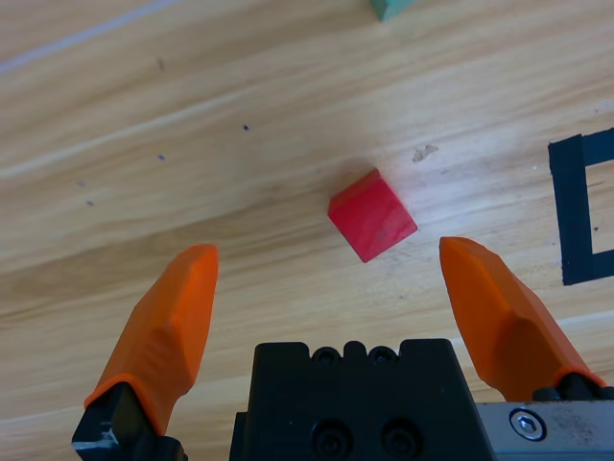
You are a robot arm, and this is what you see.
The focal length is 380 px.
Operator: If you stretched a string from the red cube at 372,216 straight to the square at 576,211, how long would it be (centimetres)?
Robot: Between the red cube at 372,216 and the square at 576,211, the distance is 14.5 centimetres.
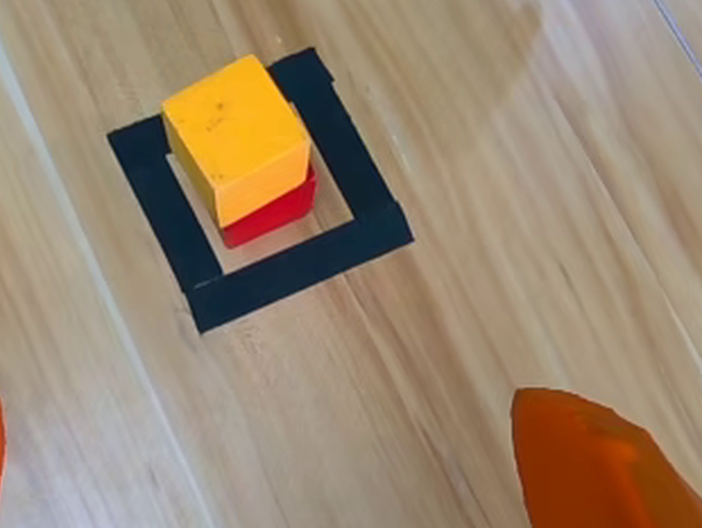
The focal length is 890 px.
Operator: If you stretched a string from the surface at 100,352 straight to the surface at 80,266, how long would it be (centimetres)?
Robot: Between the surface at 100,352 and the surface at 80,266, the distance is 4.0 centimetres.
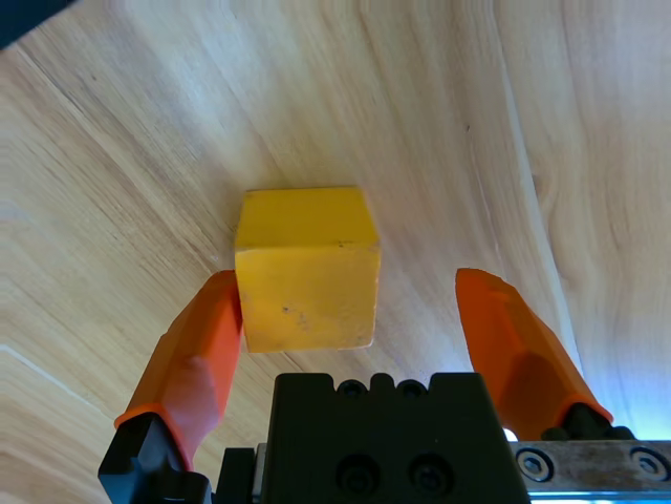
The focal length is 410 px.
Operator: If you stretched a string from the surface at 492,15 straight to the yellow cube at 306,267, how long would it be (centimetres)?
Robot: Between the surface at 492,15 and the yellow cube at 306,267, the distance is 9.0 centimetres.
